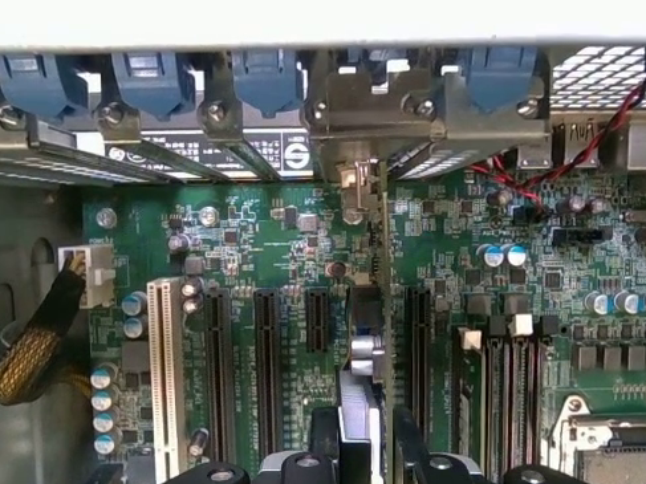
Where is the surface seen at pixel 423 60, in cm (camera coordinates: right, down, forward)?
(1.9, -3.4, 9.8)

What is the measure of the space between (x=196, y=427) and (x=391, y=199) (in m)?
0.124

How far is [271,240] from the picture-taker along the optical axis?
0.702 feet

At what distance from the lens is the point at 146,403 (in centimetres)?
21.5

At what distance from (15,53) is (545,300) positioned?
0.206 meters

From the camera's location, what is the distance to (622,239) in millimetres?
215

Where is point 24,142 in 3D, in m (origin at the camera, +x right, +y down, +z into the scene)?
(-0.059, -0.020, 0.103)

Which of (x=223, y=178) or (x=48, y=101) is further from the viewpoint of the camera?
(x=223, y=178)

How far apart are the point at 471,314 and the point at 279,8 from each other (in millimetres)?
177

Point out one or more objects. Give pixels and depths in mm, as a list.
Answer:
- motherboard (297, 245): 214 mm

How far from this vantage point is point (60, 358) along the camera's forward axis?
0.197 metres

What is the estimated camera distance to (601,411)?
0.713ft

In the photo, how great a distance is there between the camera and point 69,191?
21.6cm

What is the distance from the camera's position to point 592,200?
0.206 m

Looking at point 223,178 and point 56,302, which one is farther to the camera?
point 223,178

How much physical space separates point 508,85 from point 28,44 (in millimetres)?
73

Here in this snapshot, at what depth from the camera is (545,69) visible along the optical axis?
100 mm
